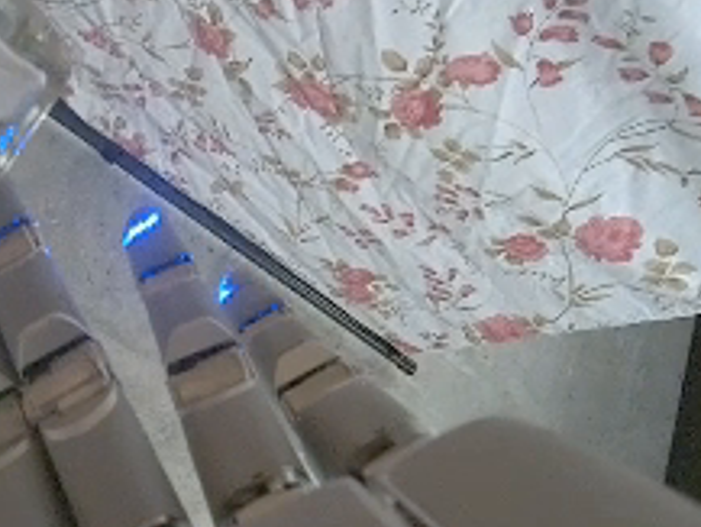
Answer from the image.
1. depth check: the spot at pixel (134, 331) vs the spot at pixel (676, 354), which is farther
The spot at pixel (676, 354)
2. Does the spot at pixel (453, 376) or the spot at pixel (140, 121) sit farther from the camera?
The spot at pixel (453, 376)
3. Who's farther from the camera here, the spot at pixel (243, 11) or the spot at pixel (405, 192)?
The spot at pixel (405, 192)
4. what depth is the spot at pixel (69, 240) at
961 mm
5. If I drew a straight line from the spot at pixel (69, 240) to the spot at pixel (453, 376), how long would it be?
713 mm
